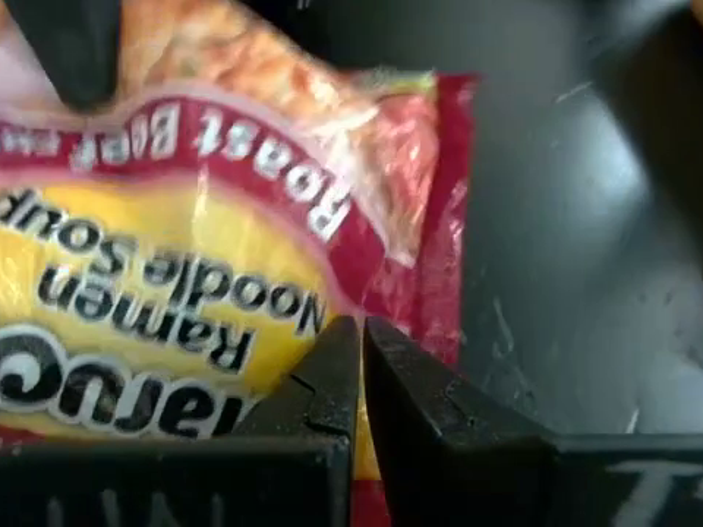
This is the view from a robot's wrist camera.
**Is distance camera to the spot at (x=536, y=117) smaller than 8 centimeters? Format: JSON**
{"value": false}

**Is distance camera to the spot at (x=423, y=138) smaller than 8.1 centimeters? Format: JSON**
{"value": false}

**Is distance camera to the spot at (x=57, y=107) smaller than 5.2 centimeters? Format: JSON**
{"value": false}

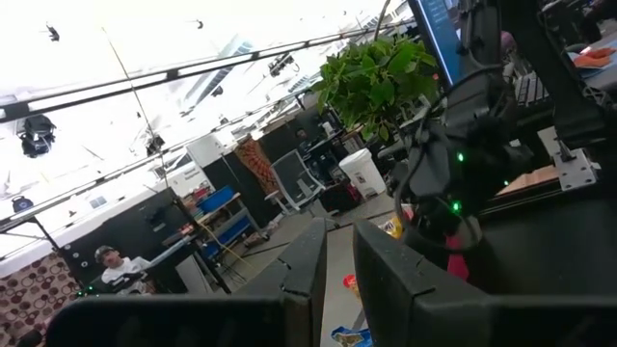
**Is distance camera to the spot at (x=72, y=285) smaller than 160 centimeters? Format: JSON**
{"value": false}

**Is distance camera to the spot at (x=72, y=37) smaller than 110 centimeters? Format: JSON**
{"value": false}

**Is distance camera to the spot at (x=569, y=64) smaller than 100 centimeters? Format: JSON**
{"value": true}

